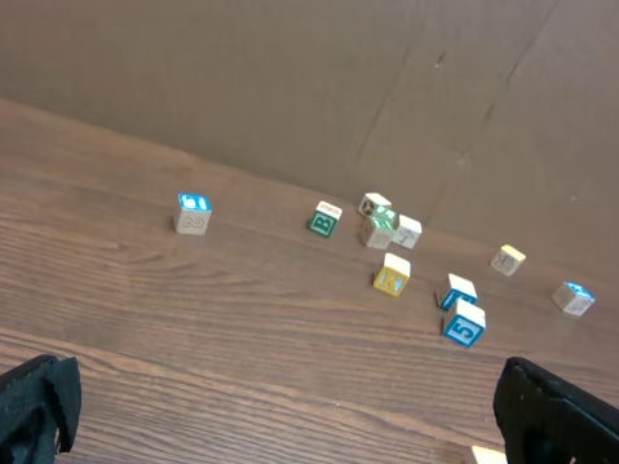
Input: how far forward must the claw go to be level with the yellow cube seen at <394, 274>
[1] 310 mm [2] 205 mm [3] 90 mm [4] 135 mm
Output: [1]
Input: Where is the yellow cube seen at <394, 274> left-right relative to the gripper fingers, and how far?
[1] 130 mm to the left [2] 130 mm to the right
Output: [2]
